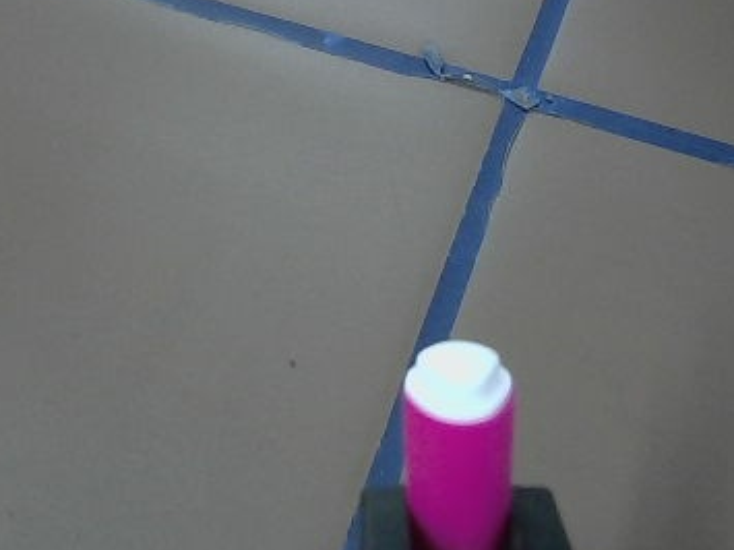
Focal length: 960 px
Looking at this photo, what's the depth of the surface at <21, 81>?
Roughly 37.2cm from the viewpoint.
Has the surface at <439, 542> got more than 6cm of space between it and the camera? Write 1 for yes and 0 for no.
1
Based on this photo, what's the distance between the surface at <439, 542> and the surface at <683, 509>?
Around 18.2cm, point to point.
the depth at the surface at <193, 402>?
Somewhere near 31.9cm.
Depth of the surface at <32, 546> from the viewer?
Around 30.2cm.
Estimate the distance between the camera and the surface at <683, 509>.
Maybe 30.3cm.
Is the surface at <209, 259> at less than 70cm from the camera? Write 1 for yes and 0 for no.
1
